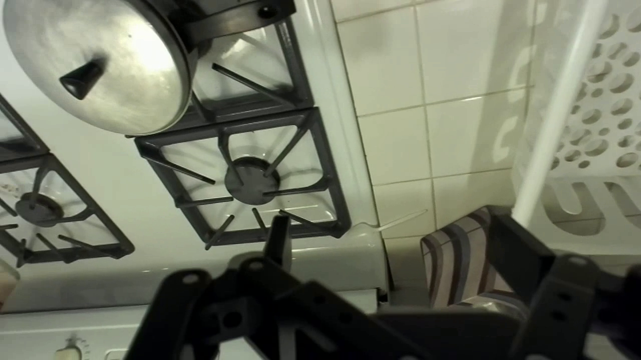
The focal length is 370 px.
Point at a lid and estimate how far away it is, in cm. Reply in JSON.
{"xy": [128, 46], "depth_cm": 31.7}
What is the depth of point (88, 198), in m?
0.606
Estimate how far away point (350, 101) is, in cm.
44.3
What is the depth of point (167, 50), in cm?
31.9
